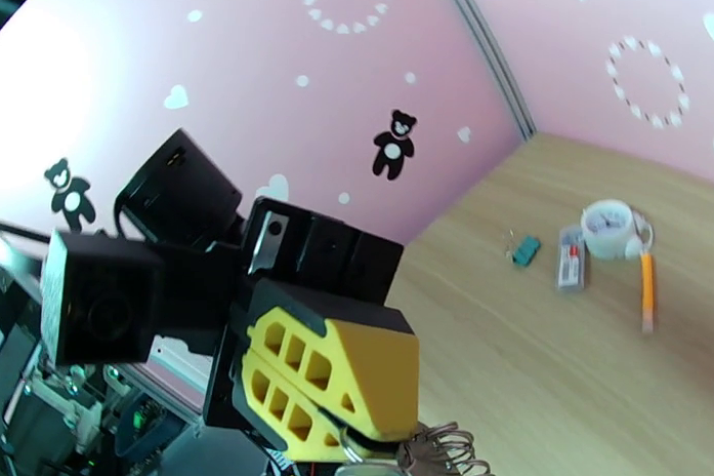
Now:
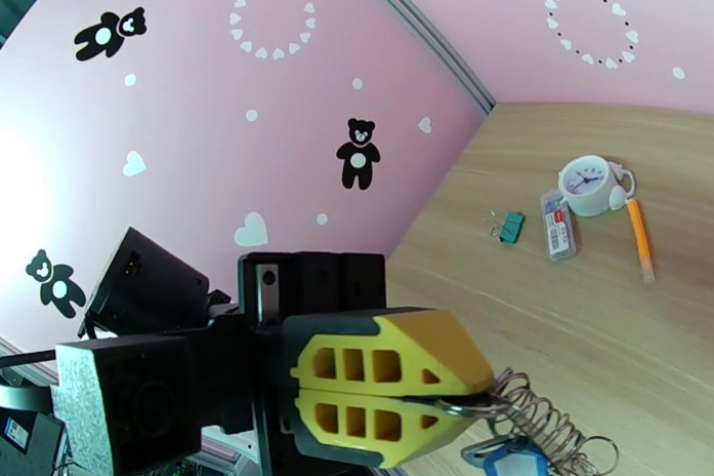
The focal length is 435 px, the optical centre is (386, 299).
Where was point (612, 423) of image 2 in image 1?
[583, 454]
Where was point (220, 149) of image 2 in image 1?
[264, 106]
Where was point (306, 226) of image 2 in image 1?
[327, 200]
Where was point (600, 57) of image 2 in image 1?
[648, 113]
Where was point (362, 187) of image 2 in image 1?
[390, 177]
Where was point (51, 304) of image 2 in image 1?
[61, 213]
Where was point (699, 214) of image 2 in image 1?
[707, 282]
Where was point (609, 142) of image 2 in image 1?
[637, 193]
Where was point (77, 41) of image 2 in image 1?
out of view
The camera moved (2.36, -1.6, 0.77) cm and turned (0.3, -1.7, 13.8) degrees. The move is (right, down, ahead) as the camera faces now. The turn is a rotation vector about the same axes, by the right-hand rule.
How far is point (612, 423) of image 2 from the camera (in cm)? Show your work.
Match in image 1: (583, 454)
Lens distortion: too large to triangulate
Estimated depth: about 40.8 cm
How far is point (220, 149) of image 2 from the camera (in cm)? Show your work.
Match in image 1: (264, 106)
Lens distortion: too large to triangulate
Estimated depth: about 72.0 cm
